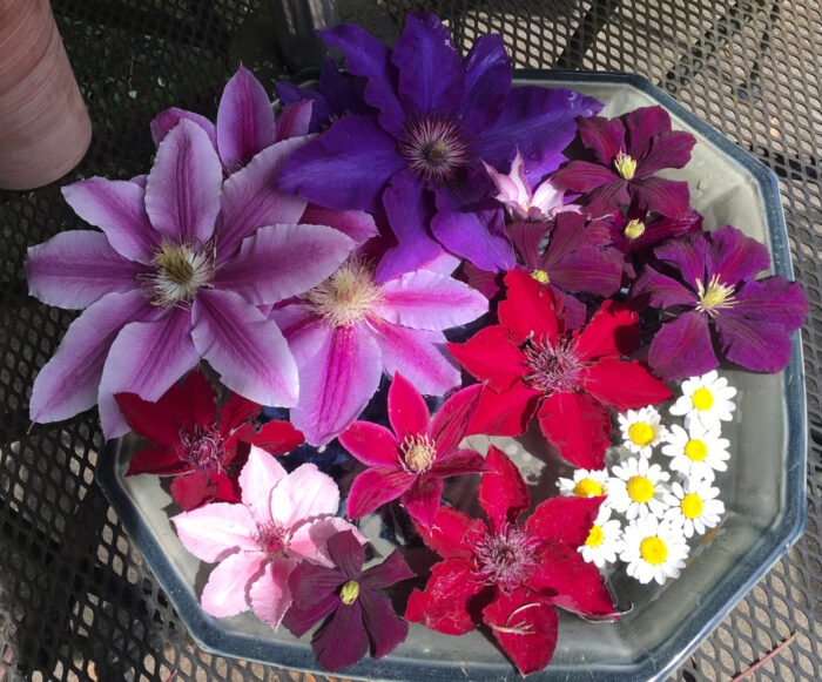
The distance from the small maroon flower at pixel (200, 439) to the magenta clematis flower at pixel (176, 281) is 6.7 cm.
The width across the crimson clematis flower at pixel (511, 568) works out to 9.0 cm.
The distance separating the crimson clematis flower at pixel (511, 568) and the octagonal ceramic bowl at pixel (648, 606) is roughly 6.3 cm.
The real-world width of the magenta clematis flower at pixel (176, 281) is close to 15.2 cm.
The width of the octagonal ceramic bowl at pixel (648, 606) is 28.0 cm.
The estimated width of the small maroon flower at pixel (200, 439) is 7.1 cm.
